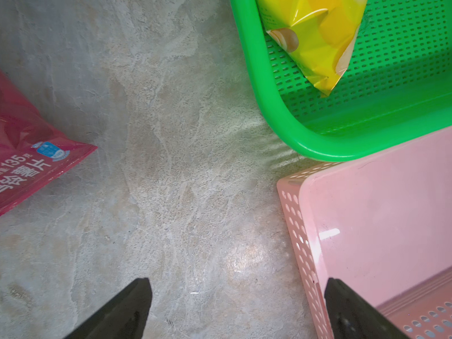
Suppose you stand behind the camera facing the same way. Which shoulder, left or right, is the magenta bag near column 24, row 153 closer to? -> Left.
Should someone behind the camera, looking the same way, grab the pink basket near column 401, row 220 with their right or left hand if they want to reach across their body? -> Left.
